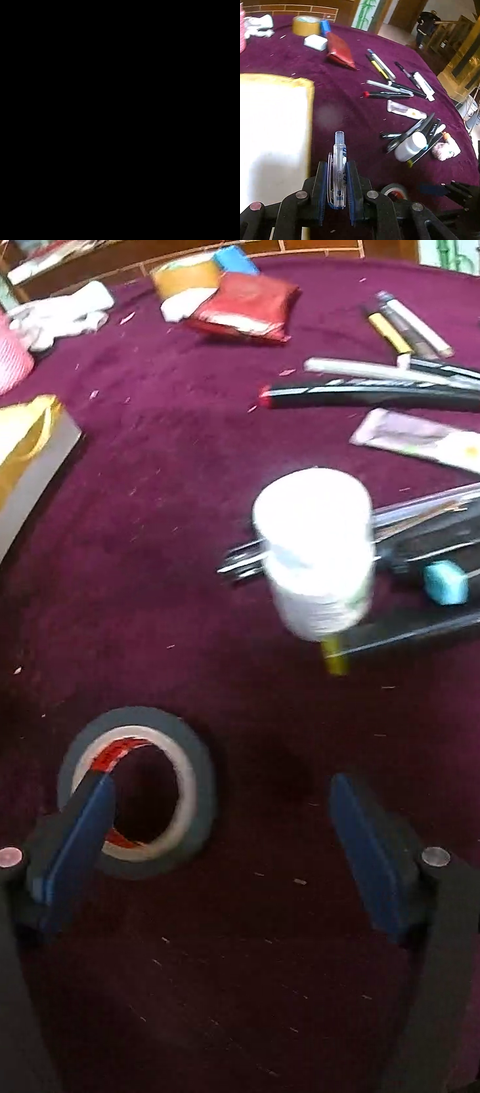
Input: Which is nearer to the camera, would you say: the purple cloth seen at (334, 100) or the white box seen at (247, 148)?
Output: white box
Input: Depth reading at the surface at (355, 112) (cm)? Just the number.
Output: 29.1
Input: Estimate depth: the surface at (353, 91). In cm, please. Just the number.
Output: 32.3
Input: From this vantage point, how far off is the surface at (403, 138) (cm)? Just the number.
Output: 27.7
